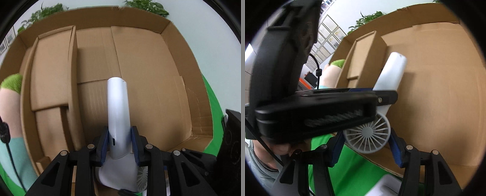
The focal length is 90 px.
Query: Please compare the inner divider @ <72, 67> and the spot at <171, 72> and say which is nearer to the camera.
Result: The inner divider @ <72, 67>.
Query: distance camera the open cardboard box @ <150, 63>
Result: 7.3 inches.
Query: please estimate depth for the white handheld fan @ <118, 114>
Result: 3.9 inches.
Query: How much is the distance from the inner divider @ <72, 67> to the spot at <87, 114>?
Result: 3.0 inches.
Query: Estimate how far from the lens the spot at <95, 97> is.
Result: 5.9 inches.
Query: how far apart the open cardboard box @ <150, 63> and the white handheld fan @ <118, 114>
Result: 5.9 inches.
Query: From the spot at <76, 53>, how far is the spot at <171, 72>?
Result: 8.5 inches.
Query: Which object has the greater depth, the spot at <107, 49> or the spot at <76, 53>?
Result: The spot at <107, 49>.
